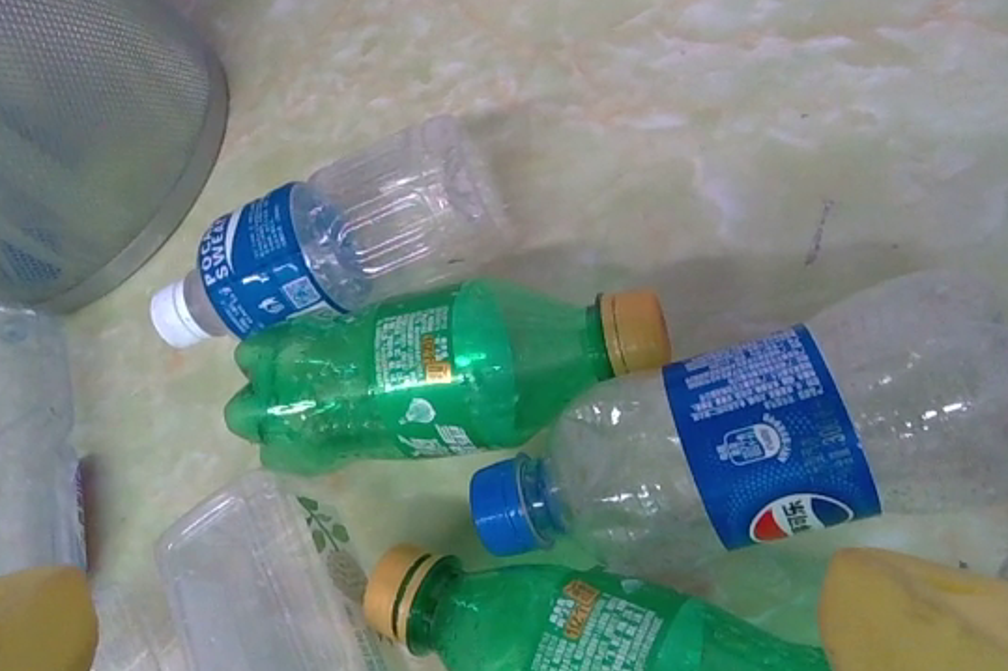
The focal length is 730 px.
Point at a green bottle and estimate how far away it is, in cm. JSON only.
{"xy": [459, 369], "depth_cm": 23.4}
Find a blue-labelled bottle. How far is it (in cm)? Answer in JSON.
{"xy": [404, 215], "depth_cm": 27.7}
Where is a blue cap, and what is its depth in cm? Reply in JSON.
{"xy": [496, 496], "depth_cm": 23.1}
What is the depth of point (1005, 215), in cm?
23.6
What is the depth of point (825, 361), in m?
0.188
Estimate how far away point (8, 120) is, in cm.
32.6
